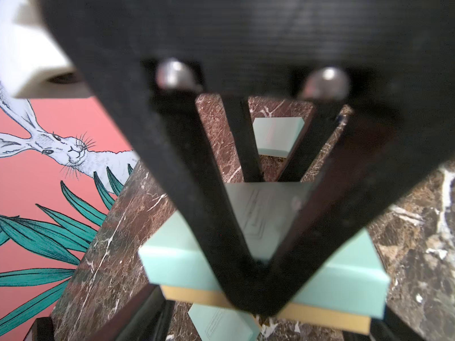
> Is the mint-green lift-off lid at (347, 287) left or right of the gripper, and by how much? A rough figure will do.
It comes to 0.03m to the right.
